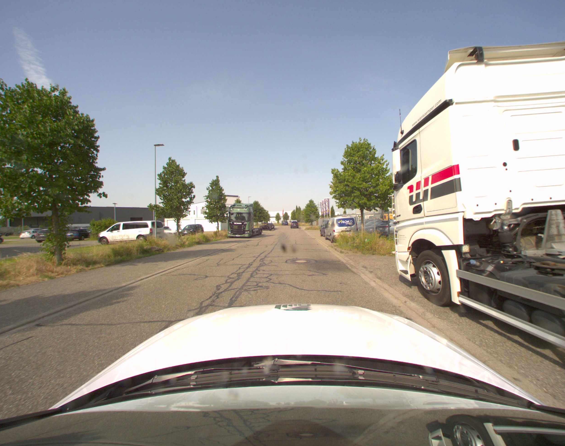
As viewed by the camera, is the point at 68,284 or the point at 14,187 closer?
the point at 68,284

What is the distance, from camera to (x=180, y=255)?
1127cm

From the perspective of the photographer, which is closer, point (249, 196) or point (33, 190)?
point (33, 190)

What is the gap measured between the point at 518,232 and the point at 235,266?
7203mm

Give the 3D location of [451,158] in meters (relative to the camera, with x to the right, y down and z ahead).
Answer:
(2.44, -0.92, 3.09)

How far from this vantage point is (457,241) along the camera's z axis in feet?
10.1

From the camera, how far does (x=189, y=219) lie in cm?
4697

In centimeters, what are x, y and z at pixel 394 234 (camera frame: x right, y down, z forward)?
(260, 26, 505)

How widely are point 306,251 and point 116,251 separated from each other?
8799 millimetres

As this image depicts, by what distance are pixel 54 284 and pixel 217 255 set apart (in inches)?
229

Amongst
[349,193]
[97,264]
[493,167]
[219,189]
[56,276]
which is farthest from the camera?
[219,189]

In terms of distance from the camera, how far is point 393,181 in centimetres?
464

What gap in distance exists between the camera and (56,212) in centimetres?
768

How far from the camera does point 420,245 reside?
437cm

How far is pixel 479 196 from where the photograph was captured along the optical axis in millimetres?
3031

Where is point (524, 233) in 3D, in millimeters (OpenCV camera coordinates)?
(3768, 165, 3307)

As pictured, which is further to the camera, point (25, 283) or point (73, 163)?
point (73, 163)

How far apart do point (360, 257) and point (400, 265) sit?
371 centimetres

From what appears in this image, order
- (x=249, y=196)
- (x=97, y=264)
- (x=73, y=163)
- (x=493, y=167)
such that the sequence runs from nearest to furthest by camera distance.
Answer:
(x=493, y=167) → (x=73, y=163) → (x=97, y=264) → (x=249, y=196)

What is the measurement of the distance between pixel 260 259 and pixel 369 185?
232 inches

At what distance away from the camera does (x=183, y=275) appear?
6878 millimetres

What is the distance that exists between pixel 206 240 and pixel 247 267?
12.6 metres

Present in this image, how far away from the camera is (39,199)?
24.0 ft
